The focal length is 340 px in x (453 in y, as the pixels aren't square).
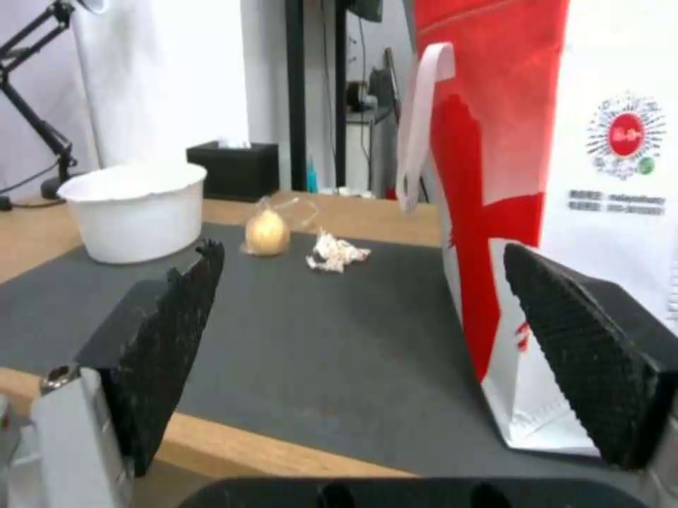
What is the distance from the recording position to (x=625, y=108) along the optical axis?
0.225 meters

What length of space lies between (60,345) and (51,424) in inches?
18.32

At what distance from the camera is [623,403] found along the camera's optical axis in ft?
0.246

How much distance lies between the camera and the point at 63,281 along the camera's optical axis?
543 millimetres

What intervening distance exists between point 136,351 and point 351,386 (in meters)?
0.303

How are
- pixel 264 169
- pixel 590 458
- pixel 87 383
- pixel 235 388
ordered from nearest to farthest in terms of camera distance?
pixel 87 383 → pixel 590 458 → pixel 235 388 → pixel 264 169

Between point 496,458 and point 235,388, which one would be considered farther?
point 235,388

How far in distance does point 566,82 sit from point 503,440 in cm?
22.9

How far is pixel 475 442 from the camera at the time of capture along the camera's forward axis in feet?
1.019

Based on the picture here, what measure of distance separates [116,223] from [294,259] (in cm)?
28.1

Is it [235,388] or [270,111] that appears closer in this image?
[235,388]

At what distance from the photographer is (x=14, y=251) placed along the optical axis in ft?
2.092

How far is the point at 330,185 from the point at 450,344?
1.240m

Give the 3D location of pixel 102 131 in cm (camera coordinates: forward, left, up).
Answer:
(106.4, 74.7, 29.3)

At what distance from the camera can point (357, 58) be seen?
238.9 cm

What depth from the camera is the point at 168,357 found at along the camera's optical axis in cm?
9.1

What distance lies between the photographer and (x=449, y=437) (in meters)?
0.315

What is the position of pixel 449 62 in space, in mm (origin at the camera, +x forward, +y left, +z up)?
(289, -92, 123)

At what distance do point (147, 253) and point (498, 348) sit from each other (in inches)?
21.09

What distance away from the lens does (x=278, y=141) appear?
1121mm

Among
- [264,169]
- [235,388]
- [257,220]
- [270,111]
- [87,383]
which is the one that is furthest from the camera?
[270,111]

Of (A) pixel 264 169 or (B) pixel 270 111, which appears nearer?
(A) pixel 264 169

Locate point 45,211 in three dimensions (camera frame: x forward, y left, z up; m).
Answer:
(0.811, 0.706, 0.080)
